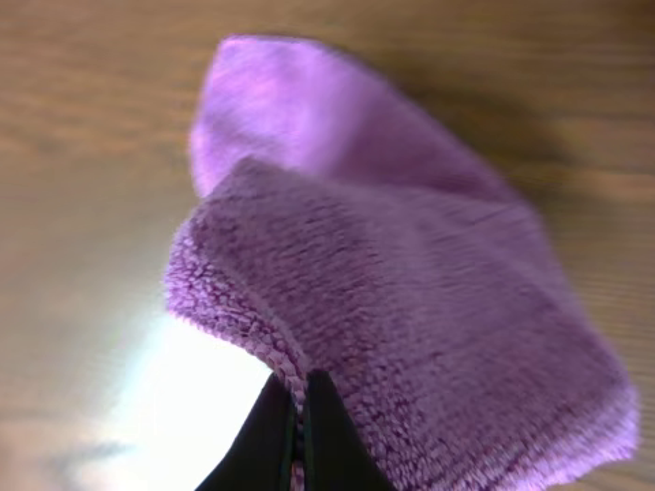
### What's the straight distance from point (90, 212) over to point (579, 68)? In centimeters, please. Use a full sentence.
The distance from point (90, 212) to point (579, 68) is 30.7 cm.

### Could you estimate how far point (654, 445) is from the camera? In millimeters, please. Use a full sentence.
Point (654, 445) has a depth from the camera of 271 mm.

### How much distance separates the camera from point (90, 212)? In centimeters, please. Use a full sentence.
From where the picture was taken, point (90, 212) is about 27.9 cm away.

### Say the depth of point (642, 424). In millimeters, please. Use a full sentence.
In this image, the depth of point (642, 424) is roughly 270 mm.

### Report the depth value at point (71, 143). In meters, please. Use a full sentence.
From the lens, point (71, 143) is about 0.276 m away.

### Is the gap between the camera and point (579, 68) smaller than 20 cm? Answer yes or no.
no

